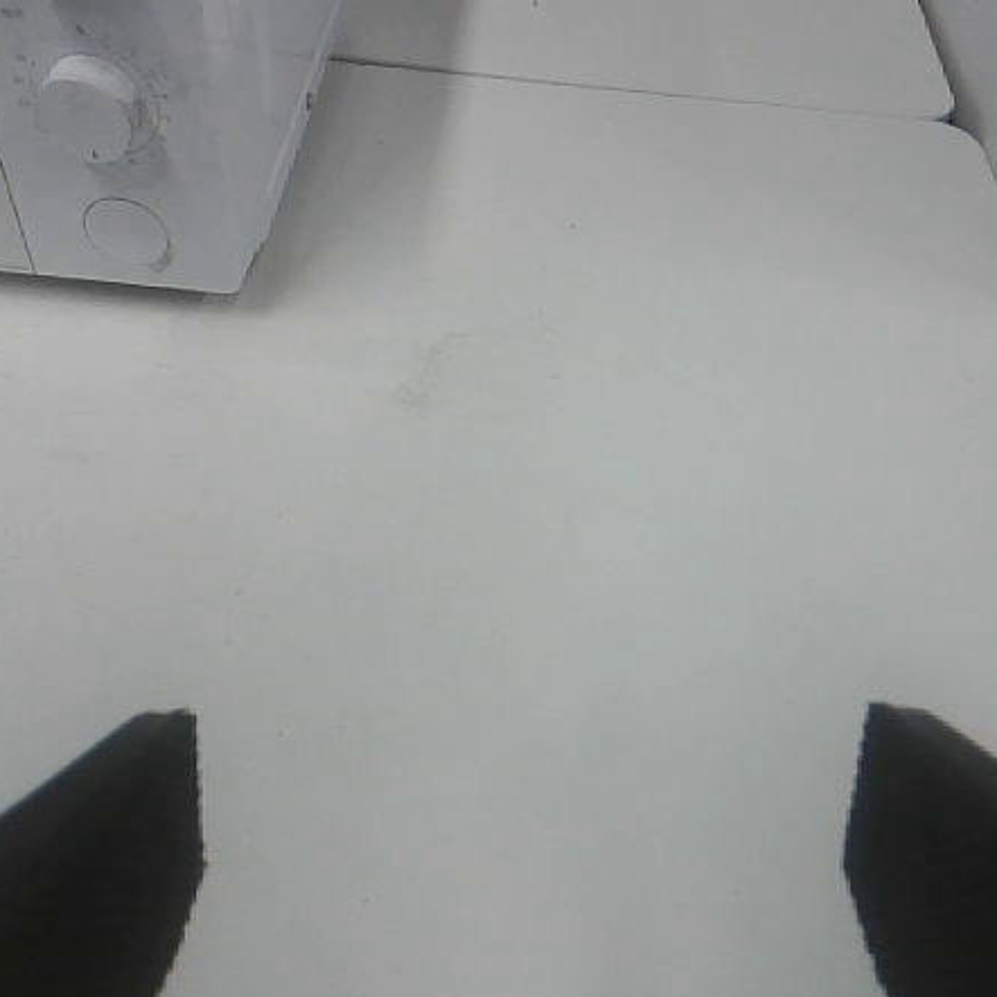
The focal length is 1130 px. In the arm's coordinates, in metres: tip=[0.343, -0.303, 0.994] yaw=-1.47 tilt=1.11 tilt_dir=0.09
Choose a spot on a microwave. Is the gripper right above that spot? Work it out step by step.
Microwave: pixel (109, 140)
Spot straight below the gripper: below the image
Error right in the image ~ -0.149 m
Error up in the image ~ 0.332 m
Image right, in the arm's axes = (cos(yaw), sin(yaw)) = (cos(-1.47), sin(-1.47)) = (0.101, -0.995)
Image up, in the arm's axes = (-sin(yaw), cos(yaw)) = (0.995, 0.101)
Move = error right * image right + error up * image up = -0.149 * (0.101, -0.995) + 0.332 * (0.995, 0.101) = (0.315, 0.182) m
Goal = tip + move = (0.343, -0.303) + (0.315, 0.182) = (0.658, -0.121) m
Distance to move = sqrt(0.315**2 + 0.182**2) = 0.364 m
Lined up (within 0.02 m)? 0.364 >= 0.02, so no
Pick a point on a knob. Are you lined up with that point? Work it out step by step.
Knob: pixel (89, 100)
Spot straight below the gripper: below the image
Error right in the image ~ -0.152 m
Error up in the image ~ 0.331 m
Image right, in the arm's axes = (cos(yaw), sin(yaw)) = (cos(-1.47), sin(-1.47)) = (0.101, -0.995)
Image up, in the arm's axes = (-sin(yaw), cos(yaw)) = (0.995, 0.101)
Move = error right * image right + error up * image up = -0.152 * (0.101, -0.995) + 0.331 * (0.995, 0.101) = (0.314, 0.185) m
Goal = tip + move = (0.343, -0.303) + (0.314, 0.185) = (0.657, -0.118) m
Distance to move = sqrt(0.314**2 + 0.185**2) = 0.364 m
Lined up (within 0.02 m)? 0.364 >= 0.02, so no
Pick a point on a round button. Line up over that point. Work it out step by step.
Round button: pixel (125, 231)
Spot straight below the gripper: below the image
Error right in the image ~ -0.159 m
Error up in the image ~ 0.349 m
Image right, in the arm's axes = (cos(yaw), sin(yaw)) = (cos(-1.47), sin(-1.47)) = (0.101, -0.995)
Image up, in the arm's axes = (-sin(yaw), cos(yaw)) = (0.995, 0.101)
Move = error right * image right + error up * image up = -0.159 * (0.101, -0.995) + 0.349 * (0.995, 0.101) = (0.331, 0.193) m
Goal = tip + move = (0.343, -0.303) + (0.331, 0.193) = (0.674, -0.110) m
Distance to move = sqrt(0.331**2 + 0.193**2) = 0.383 m
Lined up already (within 0.02 m)? 0.383 >= 0.02, so no
